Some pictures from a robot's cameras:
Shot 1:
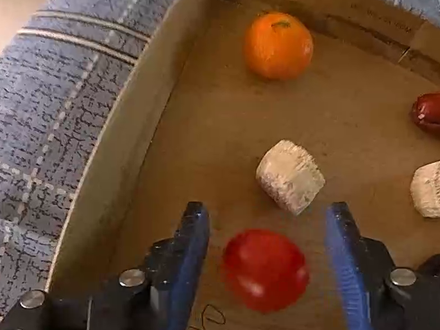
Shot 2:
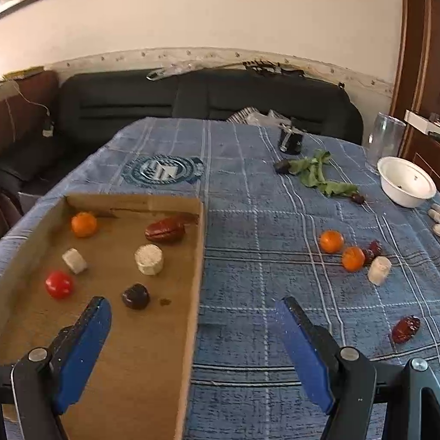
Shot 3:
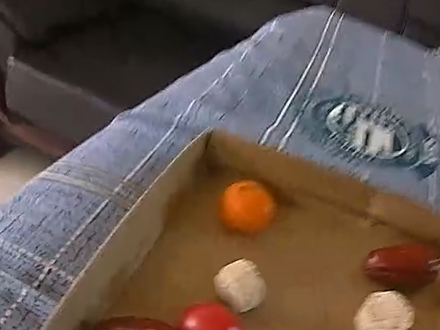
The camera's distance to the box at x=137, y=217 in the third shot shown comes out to 0.27 meters.
